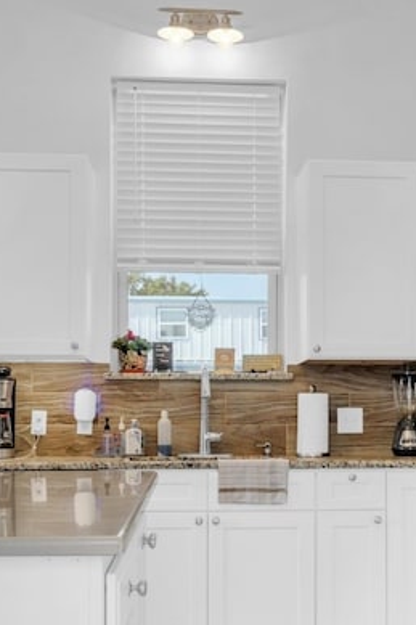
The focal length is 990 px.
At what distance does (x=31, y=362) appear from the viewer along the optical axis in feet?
15.5

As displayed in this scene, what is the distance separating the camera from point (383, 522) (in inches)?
161

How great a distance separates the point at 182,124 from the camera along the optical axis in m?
5.02

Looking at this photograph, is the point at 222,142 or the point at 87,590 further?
the point at 222,142

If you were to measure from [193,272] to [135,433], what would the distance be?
0.89 meters

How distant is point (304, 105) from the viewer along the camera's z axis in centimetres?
496

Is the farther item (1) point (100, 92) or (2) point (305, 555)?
(1) point (100, 92)

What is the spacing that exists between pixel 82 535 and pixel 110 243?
345 cm

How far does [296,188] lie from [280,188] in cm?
24

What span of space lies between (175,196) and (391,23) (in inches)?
53.3

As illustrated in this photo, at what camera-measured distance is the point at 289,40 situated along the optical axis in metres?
4.98

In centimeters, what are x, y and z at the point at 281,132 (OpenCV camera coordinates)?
(37, -88, 501)

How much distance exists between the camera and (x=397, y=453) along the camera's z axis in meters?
4.51

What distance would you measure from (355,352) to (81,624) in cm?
304

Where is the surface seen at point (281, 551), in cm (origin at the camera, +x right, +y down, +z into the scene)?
(31, 100, 406)

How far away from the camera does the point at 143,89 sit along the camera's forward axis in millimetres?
5020

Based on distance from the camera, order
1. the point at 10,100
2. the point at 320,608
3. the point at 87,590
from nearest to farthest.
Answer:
the point at 87,590 < the point at 320,608 < the point at 10,100

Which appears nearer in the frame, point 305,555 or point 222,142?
point 305,555

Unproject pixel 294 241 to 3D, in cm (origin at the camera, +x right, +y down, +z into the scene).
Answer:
(42, -33, 481)

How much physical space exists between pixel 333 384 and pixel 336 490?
0.79 meters

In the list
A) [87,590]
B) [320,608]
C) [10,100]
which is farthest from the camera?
[10,100]

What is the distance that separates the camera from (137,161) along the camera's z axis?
499 centimetres

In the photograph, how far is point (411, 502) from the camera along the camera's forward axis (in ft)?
13.4
